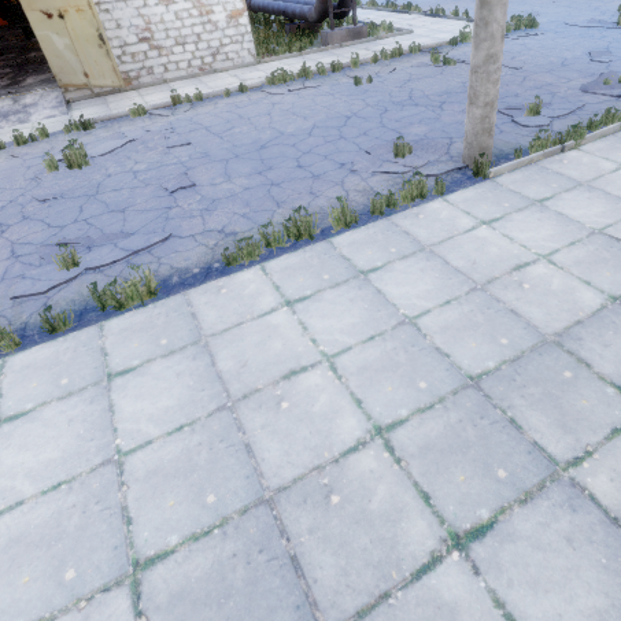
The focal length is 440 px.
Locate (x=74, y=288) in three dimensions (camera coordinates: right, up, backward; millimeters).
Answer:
(-3058, 317, -6066)

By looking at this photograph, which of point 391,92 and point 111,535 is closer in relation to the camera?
point 111,535

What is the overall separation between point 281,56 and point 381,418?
15.7m

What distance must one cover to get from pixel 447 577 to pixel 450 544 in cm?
20

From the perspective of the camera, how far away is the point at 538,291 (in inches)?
185

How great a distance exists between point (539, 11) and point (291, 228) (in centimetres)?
1988

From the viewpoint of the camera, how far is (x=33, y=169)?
9.78 m

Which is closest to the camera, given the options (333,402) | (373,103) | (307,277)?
(333,402)

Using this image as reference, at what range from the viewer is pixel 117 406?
443 cm

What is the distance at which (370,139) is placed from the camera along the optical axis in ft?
28.7

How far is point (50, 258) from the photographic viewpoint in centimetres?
670

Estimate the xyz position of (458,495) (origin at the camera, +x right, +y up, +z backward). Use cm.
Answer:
(111, -136, -326)

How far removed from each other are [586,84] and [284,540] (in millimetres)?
11563

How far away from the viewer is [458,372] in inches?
160

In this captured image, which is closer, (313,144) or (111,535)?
(111,535)

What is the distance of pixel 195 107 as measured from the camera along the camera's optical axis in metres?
12.1

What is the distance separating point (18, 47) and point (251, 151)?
21743 mm

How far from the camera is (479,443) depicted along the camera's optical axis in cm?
353

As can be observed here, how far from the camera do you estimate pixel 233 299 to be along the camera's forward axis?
5.40 m

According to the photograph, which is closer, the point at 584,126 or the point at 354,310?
the point at 354,310

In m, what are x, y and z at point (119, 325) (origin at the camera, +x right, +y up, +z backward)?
(-2.18, -0.15, -5.34)

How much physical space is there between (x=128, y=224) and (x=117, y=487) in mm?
4677

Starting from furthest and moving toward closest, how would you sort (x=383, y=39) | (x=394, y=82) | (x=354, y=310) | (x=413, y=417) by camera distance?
(x=383, y=39) → (x=394, y=82) → (x=354, y=310) → (x=413, y=417)
